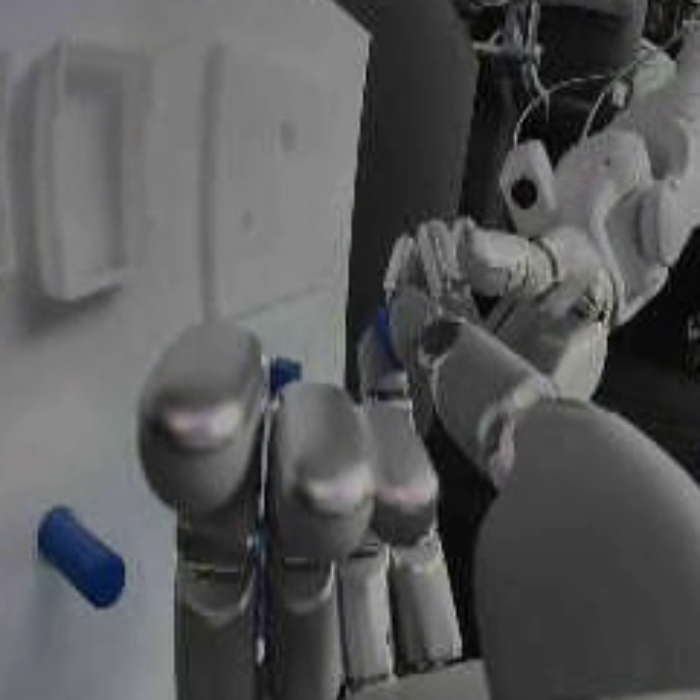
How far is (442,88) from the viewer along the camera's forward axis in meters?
0.464

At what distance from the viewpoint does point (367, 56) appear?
0.942 feet

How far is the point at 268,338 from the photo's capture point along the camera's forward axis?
0.825 ft

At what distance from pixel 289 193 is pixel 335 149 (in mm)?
61

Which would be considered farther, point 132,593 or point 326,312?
point 326,312

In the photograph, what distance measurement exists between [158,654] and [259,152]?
0.741 ft

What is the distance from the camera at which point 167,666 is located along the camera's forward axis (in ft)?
0.633

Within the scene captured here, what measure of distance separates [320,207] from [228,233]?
0.093 metres

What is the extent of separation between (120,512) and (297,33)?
218 mm

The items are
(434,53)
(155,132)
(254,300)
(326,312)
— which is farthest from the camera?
(434,53)

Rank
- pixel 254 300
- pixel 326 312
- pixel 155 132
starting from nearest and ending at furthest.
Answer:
pixel 155 132, pixel 254 300, pixel 326 312

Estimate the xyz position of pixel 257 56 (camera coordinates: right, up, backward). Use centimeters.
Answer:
(-5.3, 12.1, -18.8)

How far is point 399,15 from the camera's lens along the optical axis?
0.319 m

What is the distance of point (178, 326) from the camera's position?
7.34 inches

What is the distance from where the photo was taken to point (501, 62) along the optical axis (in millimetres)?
1008

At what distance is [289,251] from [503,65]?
1.096m

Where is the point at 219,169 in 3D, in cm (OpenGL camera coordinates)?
(-6.6, 7.1, -18.7)

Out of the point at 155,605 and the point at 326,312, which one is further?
the point at 326,312

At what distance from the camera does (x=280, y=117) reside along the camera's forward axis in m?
0.217

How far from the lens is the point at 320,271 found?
29.8 cm

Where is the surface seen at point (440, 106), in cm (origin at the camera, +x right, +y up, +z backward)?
(10.1, 25.4, -46.8)

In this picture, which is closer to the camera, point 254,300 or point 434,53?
point 254,300
